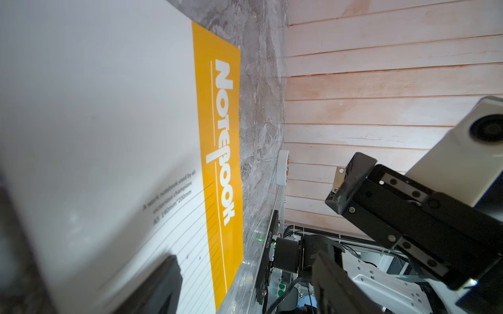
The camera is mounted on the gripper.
(1) Must the jaws be moved left so they line up with the yellow-and-white cover at pixel <119, 81>? Yes or no?
Solution: Yes
(2) Forward distance along the approach axis, fingertips to the yellow-and-white cover at pixel <119, 81>, in millimetres? Leave out the unit.
Solution: 7
(3) In the end effector's frame, where vertically is the yellow-and-white cover at pixel <119, 81> compared with the gripper's line of pointing, in millimetres? Leave out the unit. Use signs: + is down.
Solution: -83
